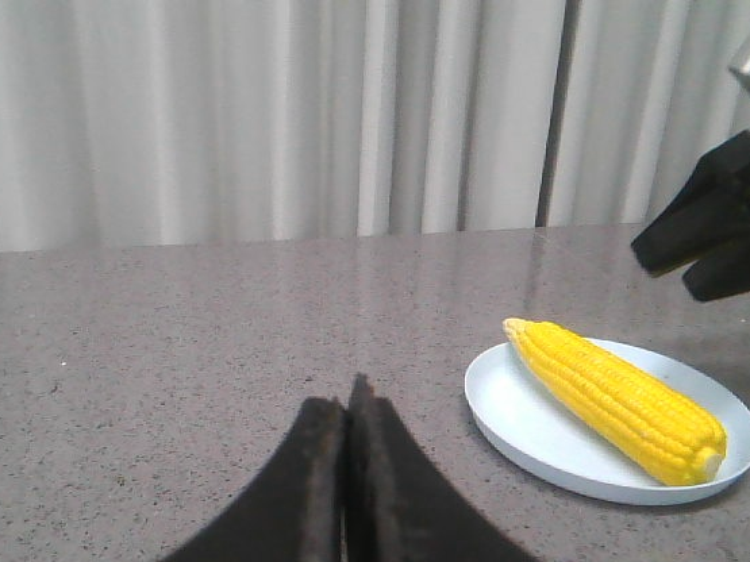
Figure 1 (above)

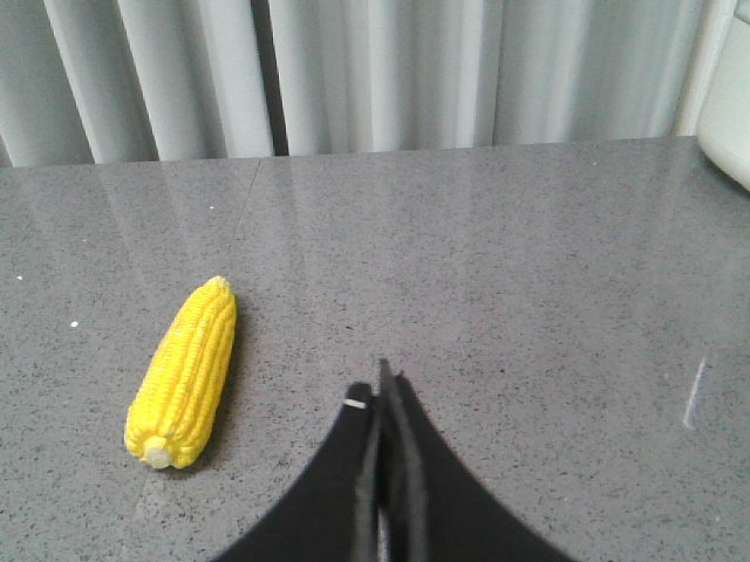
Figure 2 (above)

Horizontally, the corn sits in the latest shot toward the left.
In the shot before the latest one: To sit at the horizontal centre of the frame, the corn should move left.
